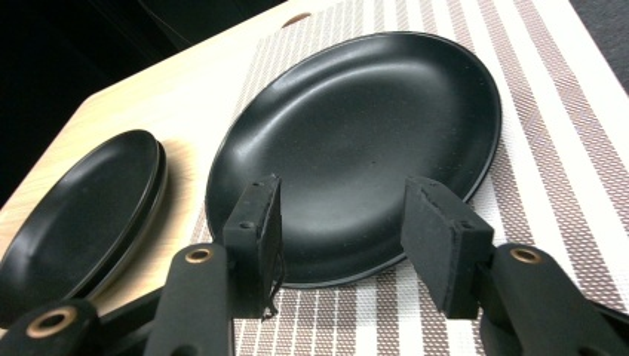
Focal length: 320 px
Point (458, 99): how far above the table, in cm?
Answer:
1.7
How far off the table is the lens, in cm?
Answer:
17.5
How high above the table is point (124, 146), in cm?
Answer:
3.0
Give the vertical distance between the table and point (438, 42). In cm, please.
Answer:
2.9
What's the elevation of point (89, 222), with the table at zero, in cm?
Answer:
1.7
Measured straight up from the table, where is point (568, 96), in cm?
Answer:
0.0
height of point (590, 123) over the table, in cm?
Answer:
0.0
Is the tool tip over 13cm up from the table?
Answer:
Nope.
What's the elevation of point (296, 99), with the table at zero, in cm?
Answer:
1.6
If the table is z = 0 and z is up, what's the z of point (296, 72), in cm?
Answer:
2.9
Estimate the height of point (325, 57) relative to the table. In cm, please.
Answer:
2.8
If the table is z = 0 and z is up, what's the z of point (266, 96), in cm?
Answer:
2.8
